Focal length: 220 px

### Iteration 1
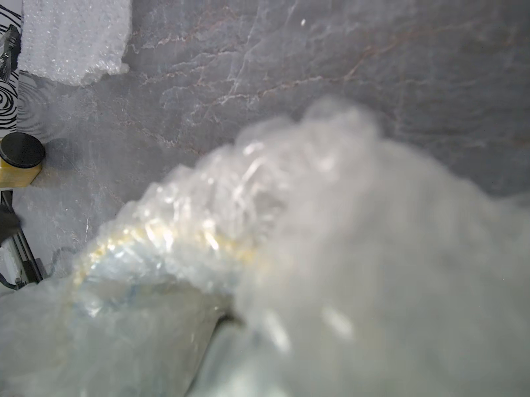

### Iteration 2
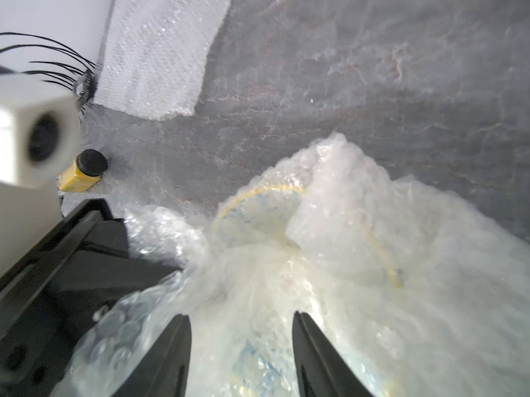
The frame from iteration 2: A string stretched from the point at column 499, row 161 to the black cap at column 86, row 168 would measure 47.4 centimeters.
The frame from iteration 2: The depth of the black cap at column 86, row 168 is 34.2 centimeters.
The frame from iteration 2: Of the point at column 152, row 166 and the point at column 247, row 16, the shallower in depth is the point at column 247, row 16.
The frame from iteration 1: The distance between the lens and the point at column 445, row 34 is 7.7 centimeters.
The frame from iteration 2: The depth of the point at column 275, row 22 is 20.9 centimeters.
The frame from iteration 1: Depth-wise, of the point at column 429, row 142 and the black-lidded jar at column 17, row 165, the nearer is the point at column 429, row 142.
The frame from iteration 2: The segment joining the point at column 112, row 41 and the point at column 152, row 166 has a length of 26.5 centimeters.
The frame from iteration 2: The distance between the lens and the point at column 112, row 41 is 37.3 centimeters.
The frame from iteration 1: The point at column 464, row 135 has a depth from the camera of 7.6 centimeters.
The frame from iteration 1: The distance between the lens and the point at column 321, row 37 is 9.5 centimeters.
